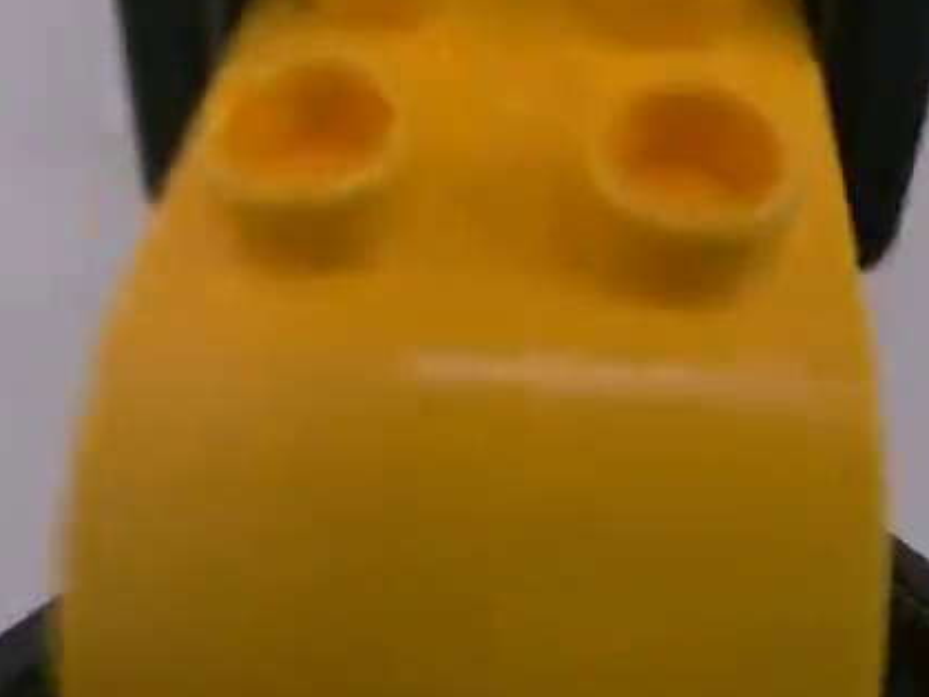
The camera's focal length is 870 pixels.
Input: Checking: how far is the yellow block located at <481, 450> from my camera right now?
A: 19 millimetres
B: 33 millimetres
Output: B
Input: In the gripper frame, what's the up/down move from the current aim to the yellow block located at <481, 450>?
A: up by 51 millimetres
B: down by 51 millimetres
Output: A
